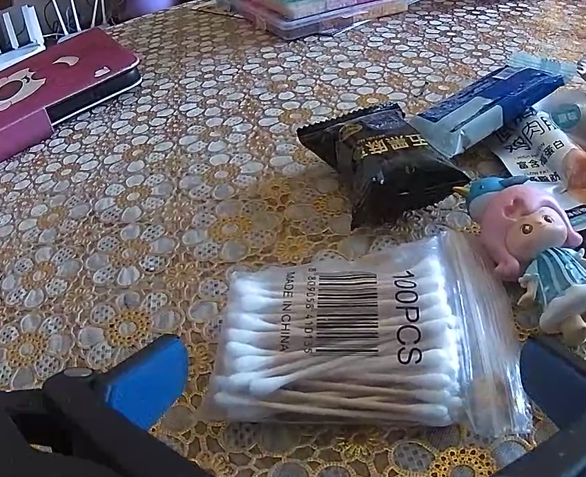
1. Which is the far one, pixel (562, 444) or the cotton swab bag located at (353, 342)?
the cotton swab bag located at (353, 342)
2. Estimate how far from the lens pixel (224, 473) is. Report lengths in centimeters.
14.9 centimeters
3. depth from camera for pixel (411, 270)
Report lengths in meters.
0.167 meters
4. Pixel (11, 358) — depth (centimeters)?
19.4 centimeters
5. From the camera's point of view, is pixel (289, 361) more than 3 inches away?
yep
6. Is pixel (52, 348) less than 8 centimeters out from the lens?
nope
